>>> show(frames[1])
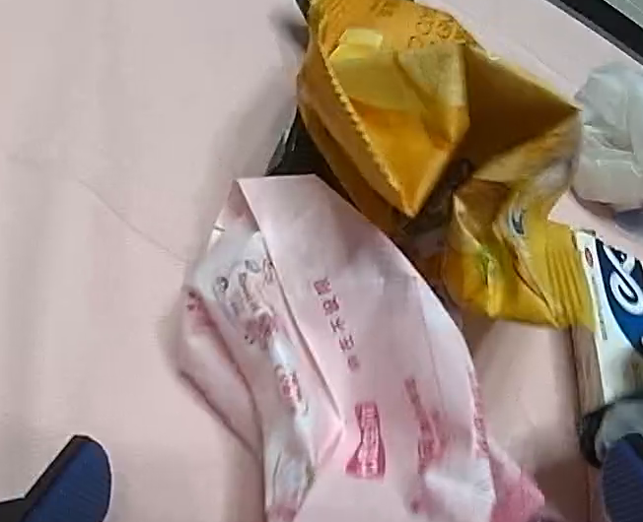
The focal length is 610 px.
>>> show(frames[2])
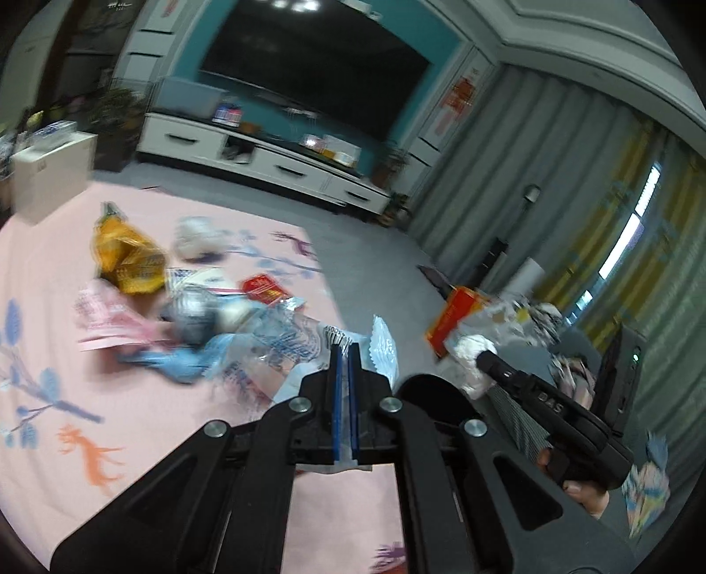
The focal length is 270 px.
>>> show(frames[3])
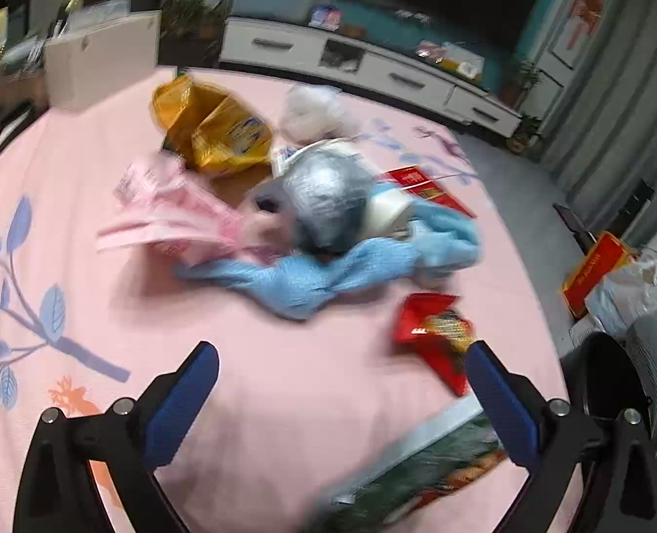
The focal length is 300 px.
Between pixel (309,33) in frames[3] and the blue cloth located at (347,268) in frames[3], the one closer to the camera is the blue cloth located at (347,268) in frames[3].
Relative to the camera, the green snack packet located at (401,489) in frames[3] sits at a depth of 120 mm.
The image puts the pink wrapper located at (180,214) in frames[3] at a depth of 148 mm.
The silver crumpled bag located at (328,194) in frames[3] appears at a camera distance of 158 mm.
